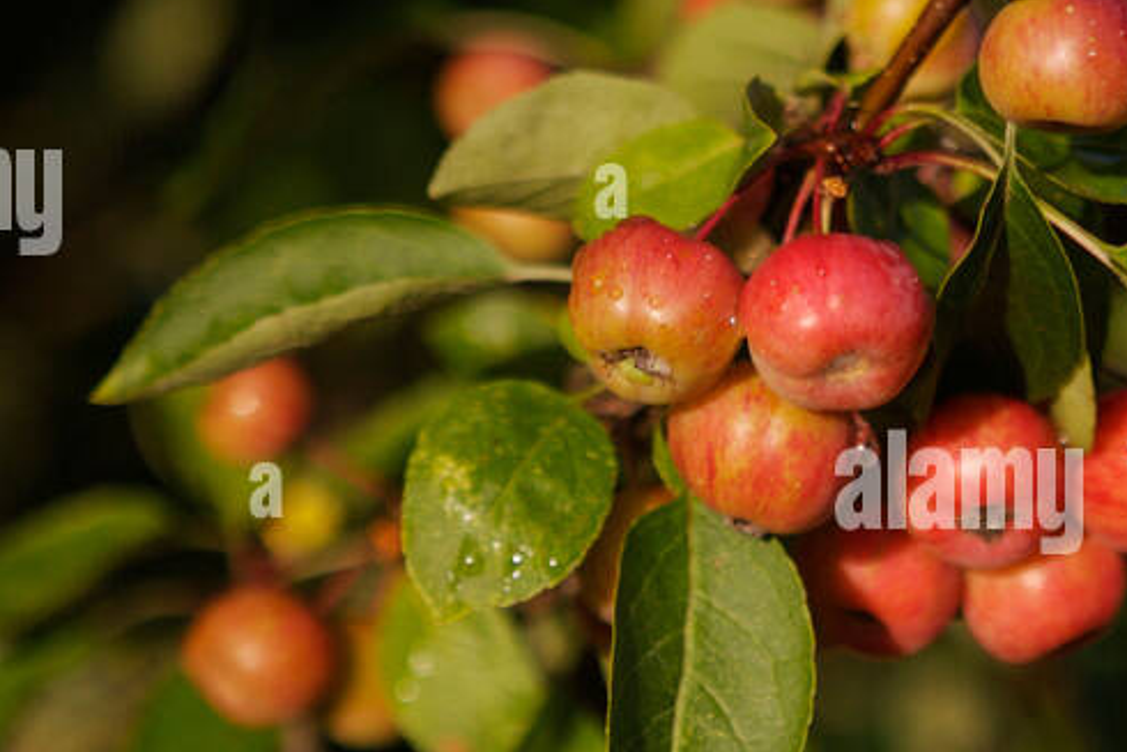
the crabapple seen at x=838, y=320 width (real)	2.4 centimeters.
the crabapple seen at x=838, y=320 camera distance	35.4 centimeters.
